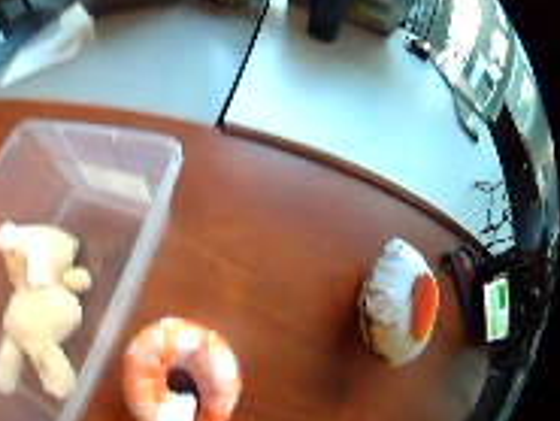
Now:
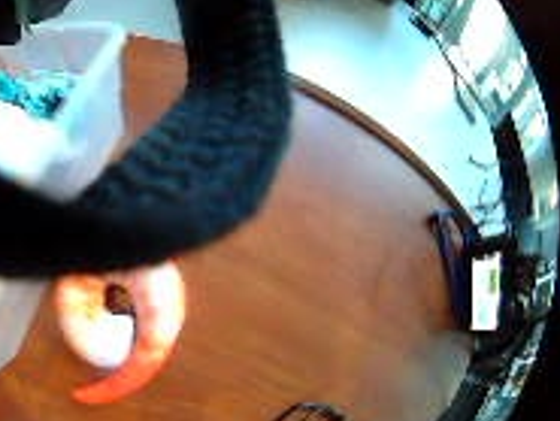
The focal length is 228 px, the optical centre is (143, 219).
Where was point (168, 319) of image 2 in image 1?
[228, 394]
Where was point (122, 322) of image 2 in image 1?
[186, 399]
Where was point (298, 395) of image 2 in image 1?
out of view
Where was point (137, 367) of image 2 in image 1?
out of view
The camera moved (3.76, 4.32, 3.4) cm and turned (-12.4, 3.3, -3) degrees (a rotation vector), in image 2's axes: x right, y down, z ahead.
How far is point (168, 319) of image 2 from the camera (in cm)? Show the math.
Same point in image 1: (228, 394)
Lens distortion: too large to triangulate
Depth by eye ≈ 16.4 cm
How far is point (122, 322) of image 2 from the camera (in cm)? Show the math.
Same point in image 1: (186, 399)
Lens distortion: too large to triangulate
Depth by eye ≈ 18.3 cm
